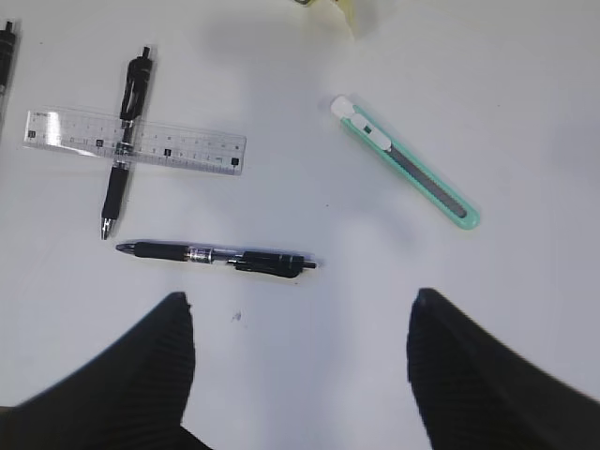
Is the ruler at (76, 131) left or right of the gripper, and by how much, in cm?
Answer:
16.5 centimeters left, roughly.
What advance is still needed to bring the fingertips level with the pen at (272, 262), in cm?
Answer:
The pen at (272, 262) is 17.6 centimeters ahead.
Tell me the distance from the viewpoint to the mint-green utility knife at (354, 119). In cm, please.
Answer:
Somewhere near 31.8 centimeters.
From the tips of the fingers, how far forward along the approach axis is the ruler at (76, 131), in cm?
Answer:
Looks like 25.2 centimeters.
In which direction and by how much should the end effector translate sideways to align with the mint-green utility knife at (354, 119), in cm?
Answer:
4.4 centimeters right.
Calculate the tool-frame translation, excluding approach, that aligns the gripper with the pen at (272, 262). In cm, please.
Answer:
Go 1.5 centimeters left and 9.5 centimeters down.
